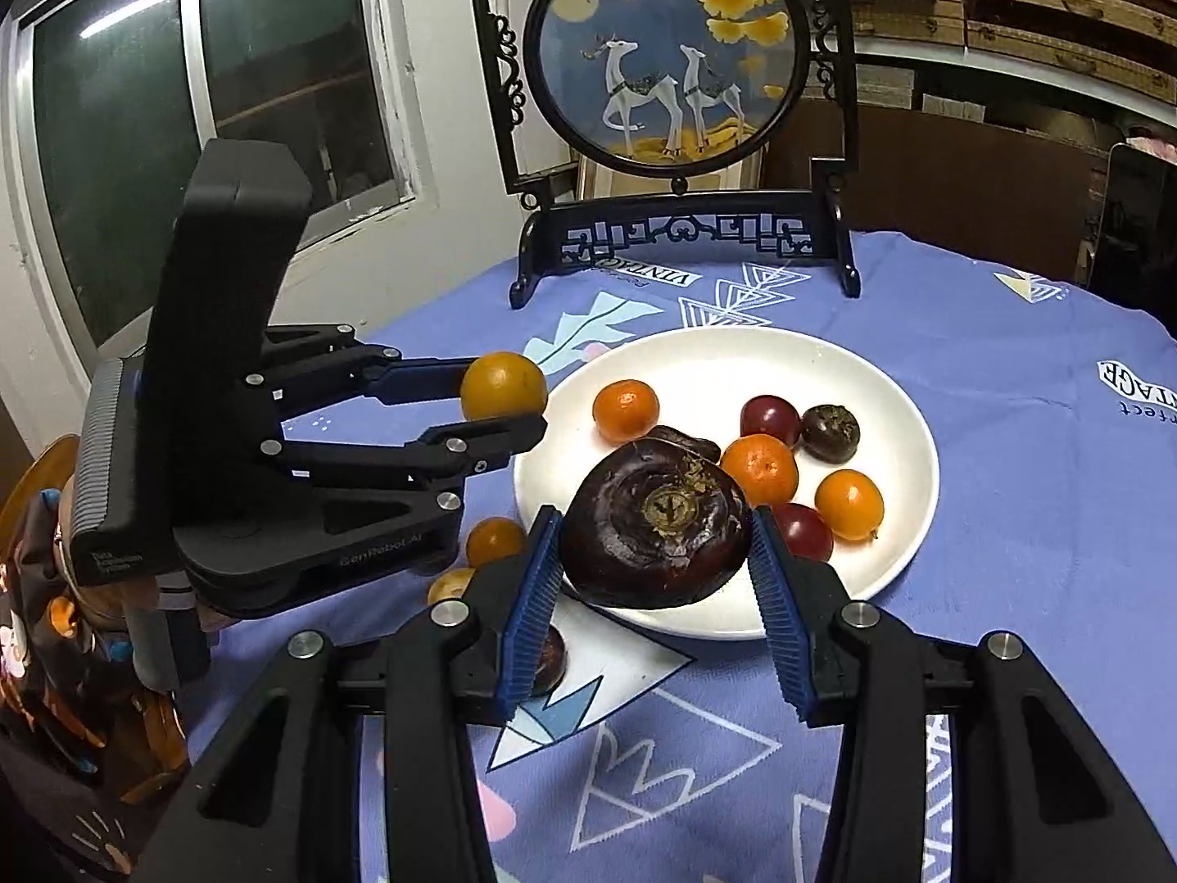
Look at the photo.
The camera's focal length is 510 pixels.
Considering only the image's vertical axis, the way the dark chestnut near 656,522 lies from the white plate near 702,374 is down.
For the white plate near 702,374 to end up where the dark red fruit near 770,414 is, the camera-frame move is 34 mm to the right, 27 mm down and 89 mm back.
Pushing the dark red fruit near 770,414 to the dark chestnut moves it, in depth from the camera, closer
